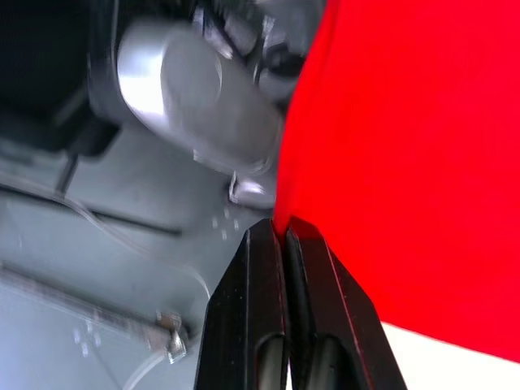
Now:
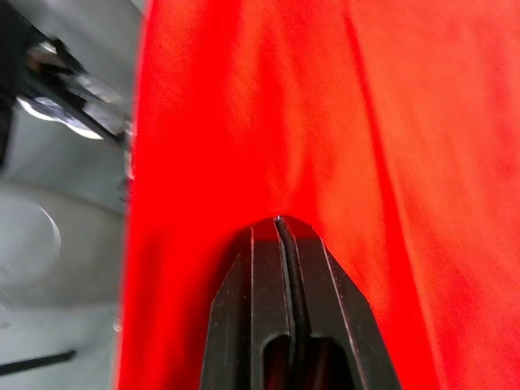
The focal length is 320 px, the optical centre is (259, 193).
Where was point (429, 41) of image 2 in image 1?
out of view
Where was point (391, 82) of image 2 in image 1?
out of view
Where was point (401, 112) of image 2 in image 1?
out of view
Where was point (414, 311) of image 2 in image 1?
out of view
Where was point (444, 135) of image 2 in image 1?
out of view
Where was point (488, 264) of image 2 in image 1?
out of view
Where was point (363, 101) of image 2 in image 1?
out of view
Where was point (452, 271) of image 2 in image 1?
out of view
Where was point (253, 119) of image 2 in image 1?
out of view
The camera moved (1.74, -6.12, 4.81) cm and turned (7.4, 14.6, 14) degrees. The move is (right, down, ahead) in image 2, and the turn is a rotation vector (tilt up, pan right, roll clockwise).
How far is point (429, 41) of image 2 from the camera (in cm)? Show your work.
In image 1: out of view, so can't triangulate
Depth by eye ≈ 12.4 cm
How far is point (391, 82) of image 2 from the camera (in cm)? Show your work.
In image 1: out of view, so can't triangulate
Depth by eye ≈ 11.6 cm
